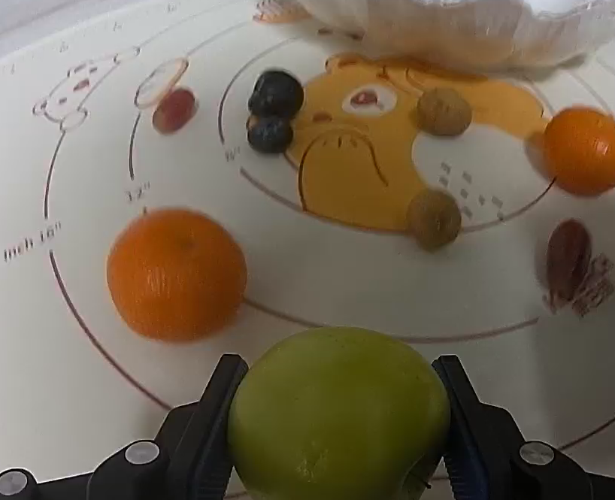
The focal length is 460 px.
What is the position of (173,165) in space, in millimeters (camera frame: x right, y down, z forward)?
(-67, -42, 222)

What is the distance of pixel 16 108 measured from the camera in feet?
0.89

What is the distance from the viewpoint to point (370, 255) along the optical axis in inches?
7.24

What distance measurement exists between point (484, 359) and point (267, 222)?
104 millimetres

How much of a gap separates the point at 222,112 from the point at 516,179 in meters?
0.16

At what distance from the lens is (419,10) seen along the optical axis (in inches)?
8.18

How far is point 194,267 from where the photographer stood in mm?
141

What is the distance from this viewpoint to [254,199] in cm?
20.5

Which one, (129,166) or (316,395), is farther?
(129,166)

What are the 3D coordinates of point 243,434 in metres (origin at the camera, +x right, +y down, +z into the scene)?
(-0.013, 0.036, 0.085)

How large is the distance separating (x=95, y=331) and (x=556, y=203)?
21.2 cm

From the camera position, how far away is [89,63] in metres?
0.30

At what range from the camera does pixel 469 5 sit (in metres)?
0.19

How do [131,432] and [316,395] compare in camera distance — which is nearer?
[316,395]

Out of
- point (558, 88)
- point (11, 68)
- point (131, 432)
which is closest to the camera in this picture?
point (131, 432)

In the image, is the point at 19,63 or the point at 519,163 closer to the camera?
the point at 519,163

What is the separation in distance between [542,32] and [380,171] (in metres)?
0.12

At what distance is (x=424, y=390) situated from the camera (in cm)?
8.6

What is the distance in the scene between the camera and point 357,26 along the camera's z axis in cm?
25.1

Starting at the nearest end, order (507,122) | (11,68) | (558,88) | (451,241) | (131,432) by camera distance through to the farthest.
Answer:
(131,432) → (451,241) → (507,122) → (558,88) → (11,68)

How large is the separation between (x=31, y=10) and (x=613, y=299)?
54.5 cm

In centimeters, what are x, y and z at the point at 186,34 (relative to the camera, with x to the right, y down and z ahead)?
(-9.3, -16.2, 31.4)

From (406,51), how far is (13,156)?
24.9 centimetres
